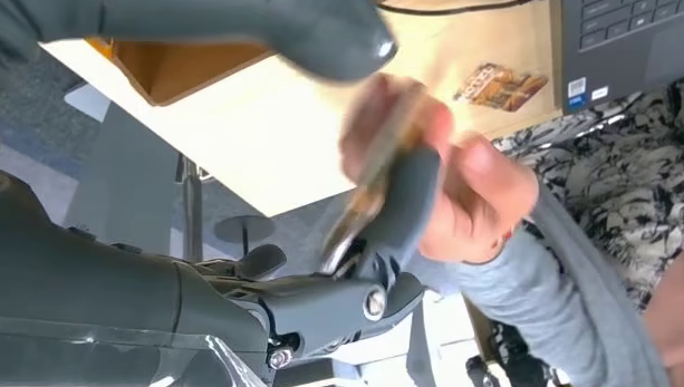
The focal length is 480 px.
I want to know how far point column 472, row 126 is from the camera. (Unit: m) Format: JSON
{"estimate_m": 0.547}
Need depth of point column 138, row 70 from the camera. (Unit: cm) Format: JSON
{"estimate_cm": 22.4}
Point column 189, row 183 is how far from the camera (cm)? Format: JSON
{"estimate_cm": 166.5}
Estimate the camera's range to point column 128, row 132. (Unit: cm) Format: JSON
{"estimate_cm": 127.5}
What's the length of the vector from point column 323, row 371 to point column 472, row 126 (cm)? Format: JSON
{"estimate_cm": 555.5}
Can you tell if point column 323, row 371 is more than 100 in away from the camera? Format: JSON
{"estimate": true}
